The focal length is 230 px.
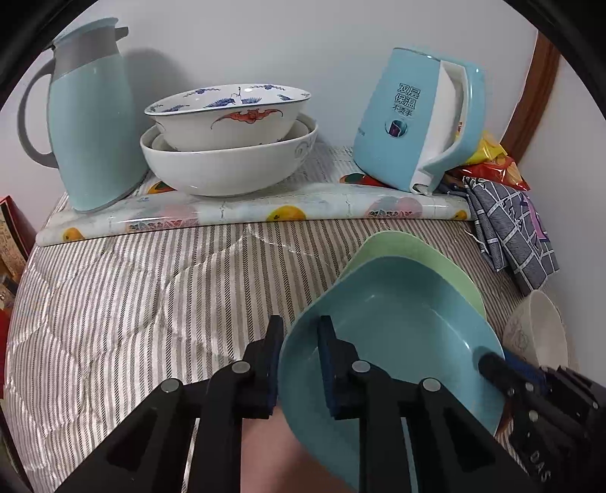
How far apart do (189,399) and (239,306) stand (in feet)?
0.366

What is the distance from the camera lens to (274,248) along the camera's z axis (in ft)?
0.701

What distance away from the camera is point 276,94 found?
9.75 inches

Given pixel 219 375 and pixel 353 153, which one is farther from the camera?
pixel 353 153

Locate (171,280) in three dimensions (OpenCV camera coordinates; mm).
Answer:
(-110, 14, 179)

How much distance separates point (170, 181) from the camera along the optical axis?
0.598 feet

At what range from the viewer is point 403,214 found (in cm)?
24.9

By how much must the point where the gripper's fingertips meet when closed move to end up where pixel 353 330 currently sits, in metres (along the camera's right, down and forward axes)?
(0.034, 0.006, 0.008)

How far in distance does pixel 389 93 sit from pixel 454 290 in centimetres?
24.5

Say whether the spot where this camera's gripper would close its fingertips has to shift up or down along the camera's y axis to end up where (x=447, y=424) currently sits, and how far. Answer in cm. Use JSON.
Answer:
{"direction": "down", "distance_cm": 1.7}

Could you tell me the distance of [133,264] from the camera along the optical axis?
18.0 cm

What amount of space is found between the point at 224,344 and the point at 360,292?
102 mm

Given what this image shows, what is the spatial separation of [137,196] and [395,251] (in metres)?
0.297

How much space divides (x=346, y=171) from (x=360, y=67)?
18.8 centimetres

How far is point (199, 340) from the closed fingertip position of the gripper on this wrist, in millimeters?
81

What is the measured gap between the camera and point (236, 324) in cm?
16.7

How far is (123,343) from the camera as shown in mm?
139

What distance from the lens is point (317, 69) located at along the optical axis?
0.855 ft

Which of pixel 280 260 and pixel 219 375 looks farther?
pixel 280 260

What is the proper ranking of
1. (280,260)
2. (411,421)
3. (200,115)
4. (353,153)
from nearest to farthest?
(411,421), (200,115), (280,260), (353,153)

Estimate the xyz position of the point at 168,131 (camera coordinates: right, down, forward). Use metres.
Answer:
(-0.119, -0.120, 0.161)

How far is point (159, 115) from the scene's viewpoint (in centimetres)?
14.1

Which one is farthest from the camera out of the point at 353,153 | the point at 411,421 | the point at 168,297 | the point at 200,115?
the point at 353,153

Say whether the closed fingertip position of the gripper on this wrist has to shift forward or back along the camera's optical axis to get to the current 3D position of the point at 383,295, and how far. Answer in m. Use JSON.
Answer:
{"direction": "forward", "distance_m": 0.023}

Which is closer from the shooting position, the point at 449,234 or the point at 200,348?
the point at 200,348

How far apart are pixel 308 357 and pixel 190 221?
0.534ft

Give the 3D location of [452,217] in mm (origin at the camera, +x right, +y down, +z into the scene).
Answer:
(213, -65, 270)
